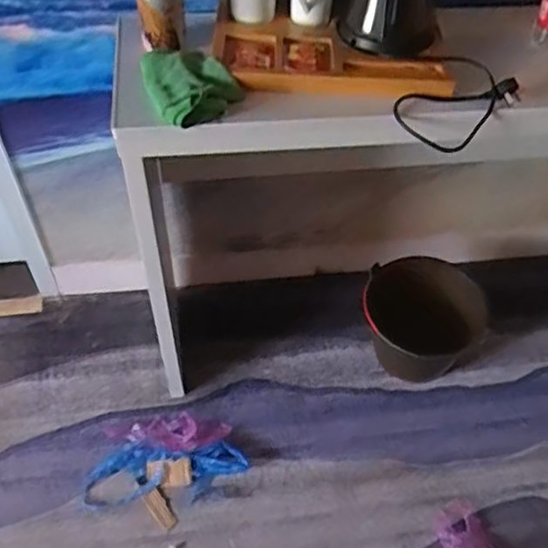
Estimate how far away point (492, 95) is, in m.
0.912
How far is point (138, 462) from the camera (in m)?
1.291
